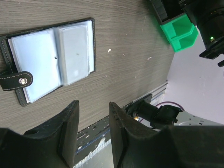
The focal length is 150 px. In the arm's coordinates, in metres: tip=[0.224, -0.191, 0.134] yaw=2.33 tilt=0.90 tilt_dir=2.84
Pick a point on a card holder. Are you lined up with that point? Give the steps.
Card holder: pixel (49, 61)
Where the gripper would land if lowered straight down: (37, 74)
Gap right in the image ≈ 0.022 m
Gap up in the image ≈ 0.013 m
Image right, in the arm's axes = (cos(yaw), sin(yaw)) = (cos(2.33), sin(2.33)) = (-0.688, 0.725)
Image up, in the arm's axes = (-sin(yaw), cos(yaw)) = (-0.725, -0.688)
Move = gap right · image right + gap up · image up = 0.022 · (-0.688, 0.725) + 0.013 · (-0.725, -0.688) = (-0.025, 0.007) m
Goal = tip + move = (0.224, -0.191) + (-0.025, 0.007) = (0.199, -0.184) m
Length of the move = √((-0.025)² + 0.007²) = 0.026 m
Lined up (within 0.02 m)? 0.026 ≥ 0.02, so no
